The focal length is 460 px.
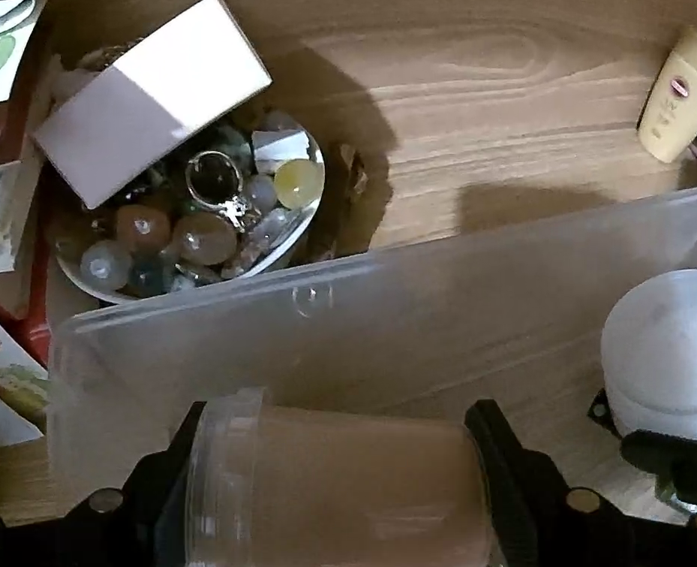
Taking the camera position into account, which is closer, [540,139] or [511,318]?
[511,318]

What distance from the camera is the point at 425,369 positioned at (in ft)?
0.574

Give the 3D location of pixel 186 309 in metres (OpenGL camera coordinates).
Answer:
(-0.040, -0.006, -0.108)

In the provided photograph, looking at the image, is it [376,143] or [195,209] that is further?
[376,143]

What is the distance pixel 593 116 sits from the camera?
279 millimetres

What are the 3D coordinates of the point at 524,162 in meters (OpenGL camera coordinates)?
(0.108, 0.074, -0.261)

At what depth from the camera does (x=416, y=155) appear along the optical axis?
0.844 feet

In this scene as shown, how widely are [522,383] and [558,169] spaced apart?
151mm

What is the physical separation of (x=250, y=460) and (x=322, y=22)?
0.594 feet

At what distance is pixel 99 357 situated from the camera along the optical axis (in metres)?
0.108

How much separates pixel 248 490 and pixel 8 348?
9.9 centimetres

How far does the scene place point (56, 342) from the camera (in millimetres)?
101

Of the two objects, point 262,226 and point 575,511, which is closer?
point 575,511

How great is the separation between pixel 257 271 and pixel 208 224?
0.89 inches

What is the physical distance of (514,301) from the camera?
156mm

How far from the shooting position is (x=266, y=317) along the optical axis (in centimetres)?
11.9

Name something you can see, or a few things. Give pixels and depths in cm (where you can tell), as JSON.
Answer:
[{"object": "cream tube", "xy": [683, 95], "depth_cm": 23.0}, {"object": "frosted white jar", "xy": [683, 354], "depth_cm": 12.0}, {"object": "translucent bin", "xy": [422, 287], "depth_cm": 12.9}, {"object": "white box", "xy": [151, 100], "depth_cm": 11.8}, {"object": "clear cup", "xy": [338, 527]}]

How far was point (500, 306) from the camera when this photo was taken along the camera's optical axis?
155mm
